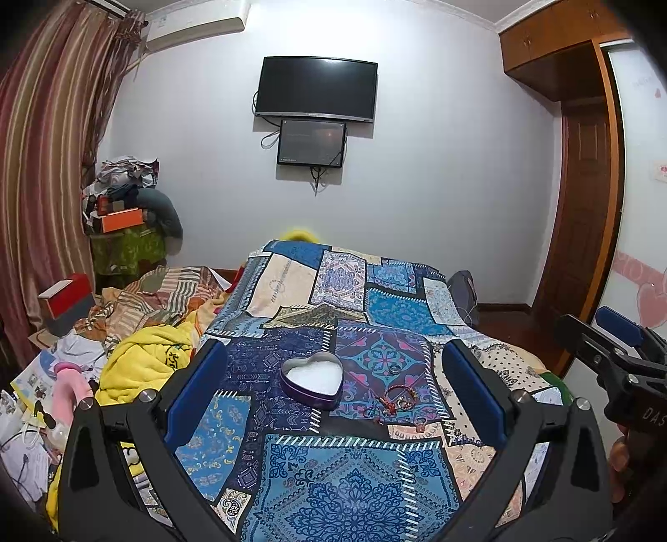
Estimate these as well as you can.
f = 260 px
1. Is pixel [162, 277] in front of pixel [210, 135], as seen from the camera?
yes
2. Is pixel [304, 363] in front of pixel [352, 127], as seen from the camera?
yes
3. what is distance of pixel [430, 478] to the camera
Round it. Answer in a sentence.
The range from the camera to pixel [430, 478] is 0.2 m.
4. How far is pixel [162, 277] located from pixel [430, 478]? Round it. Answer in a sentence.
In the real scene, pixel [162, 277] and pixel [430, 478] are separated by 1.2 m, point to point.
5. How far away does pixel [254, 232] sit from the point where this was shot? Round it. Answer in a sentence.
Pixel [254, 232] is at a depth of 1.6 m.
